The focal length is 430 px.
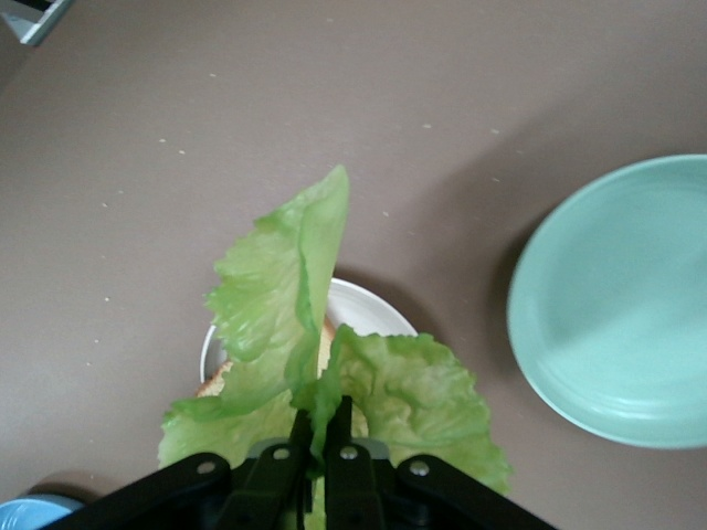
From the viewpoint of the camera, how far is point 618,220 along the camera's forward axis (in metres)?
0.284

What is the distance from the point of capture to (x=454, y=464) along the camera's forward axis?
0.482 ft

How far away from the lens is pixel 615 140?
27.9 centimetres

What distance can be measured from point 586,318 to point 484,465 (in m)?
0.197

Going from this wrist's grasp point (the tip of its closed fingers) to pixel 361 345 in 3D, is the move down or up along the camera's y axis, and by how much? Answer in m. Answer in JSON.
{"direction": "up", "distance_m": 0.032}

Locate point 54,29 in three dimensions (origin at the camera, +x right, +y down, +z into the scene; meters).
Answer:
(-0.245, -0.193, 0.345)

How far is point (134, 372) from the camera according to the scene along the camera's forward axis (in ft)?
1.348

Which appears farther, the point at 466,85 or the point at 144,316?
the point at 144,316

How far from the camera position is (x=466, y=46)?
285 millimetres

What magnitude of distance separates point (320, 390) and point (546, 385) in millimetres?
229

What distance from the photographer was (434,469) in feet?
0.352

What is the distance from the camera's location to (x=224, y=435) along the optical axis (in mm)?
152

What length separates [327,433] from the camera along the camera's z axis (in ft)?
0.430

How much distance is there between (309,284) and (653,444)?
29.5 cm

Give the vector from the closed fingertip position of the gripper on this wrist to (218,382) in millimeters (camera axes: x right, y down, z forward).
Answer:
(-102, 35, 185)

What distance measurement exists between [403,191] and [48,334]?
379 millimetres

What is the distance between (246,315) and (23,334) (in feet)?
1.343

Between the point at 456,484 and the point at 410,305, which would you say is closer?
the point at 456,484

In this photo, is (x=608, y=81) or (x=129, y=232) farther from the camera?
(x=129, y=232)

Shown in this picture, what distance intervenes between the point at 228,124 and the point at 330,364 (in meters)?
0.254

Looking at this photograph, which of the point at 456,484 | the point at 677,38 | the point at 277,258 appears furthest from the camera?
the point at 677,38

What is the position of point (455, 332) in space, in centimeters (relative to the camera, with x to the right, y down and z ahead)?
(7.7, 5.1, 33.3)

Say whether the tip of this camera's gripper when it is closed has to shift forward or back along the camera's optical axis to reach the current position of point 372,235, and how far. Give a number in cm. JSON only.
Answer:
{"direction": "forward", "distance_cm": 16.6}

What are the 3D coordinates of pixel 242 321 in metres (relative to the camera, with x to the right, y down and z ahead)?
(-0.041, 0.020, 0.153)

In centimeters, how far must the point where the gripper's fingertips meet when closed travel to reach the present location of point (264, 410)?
2.7

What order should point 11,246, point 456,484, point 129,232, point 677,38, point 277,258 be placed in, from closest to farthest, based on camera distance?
point 456,484 < point 277,258 < point 677,38 < point 129,232 < point 11,246

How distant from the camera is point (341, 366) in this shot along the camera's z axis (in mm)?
151
